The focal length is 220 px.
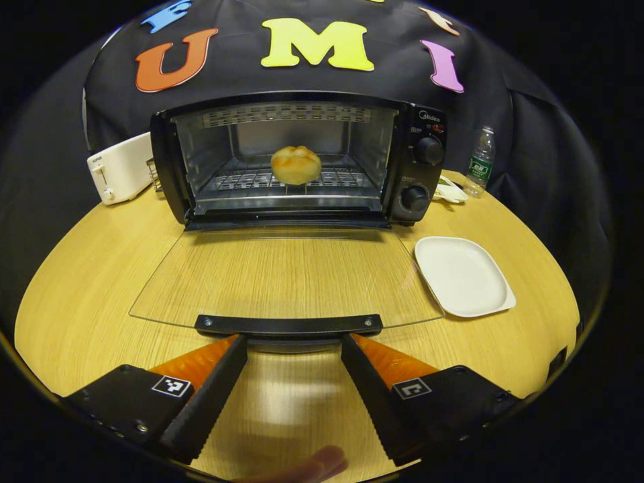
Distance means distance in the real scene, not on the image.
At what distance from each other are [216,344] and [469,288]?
26.1 cm

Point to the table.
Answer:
(74,294)

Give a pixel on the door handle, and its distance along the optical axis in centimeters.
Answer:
[288, 326], 14.2 centimeters

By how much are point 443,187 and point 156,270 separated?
20.68 inches

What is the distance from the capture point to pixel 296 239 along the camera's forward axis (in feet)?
0.858

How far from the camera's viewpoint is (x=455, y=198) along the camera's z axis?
36.3cm

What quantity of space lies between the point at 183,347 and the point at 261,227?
7.44 inches

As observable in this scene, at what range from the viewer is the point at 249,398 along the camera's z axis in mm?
111

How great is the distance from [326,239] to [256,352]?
0.168 meters

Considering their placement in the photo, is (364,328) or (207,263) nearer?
(364,328)

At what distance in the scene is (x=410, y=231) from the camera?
0.946ft

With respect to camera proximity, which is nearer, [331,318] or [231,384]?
[231,384]

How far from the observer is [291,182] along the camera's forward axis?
10.44 inches

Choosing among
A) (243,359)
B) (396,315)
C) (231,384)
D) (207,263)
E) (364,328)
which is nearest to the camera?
(231,384)

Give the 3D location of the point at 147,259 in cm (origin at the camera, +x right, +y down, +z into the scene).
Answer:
(-22.8, 2.7, 21.2)

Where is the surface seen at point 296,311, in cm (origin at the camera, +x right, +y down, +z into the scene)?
(-2.1, 7.1, 18.0)

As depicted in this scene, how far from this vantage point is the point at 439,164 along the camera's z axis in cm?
21.2

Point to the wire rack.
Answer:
[249, 180]

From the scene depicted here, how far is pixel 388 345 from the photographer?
6.17 inches

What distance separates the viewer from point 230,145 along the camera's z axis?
1.145 ft
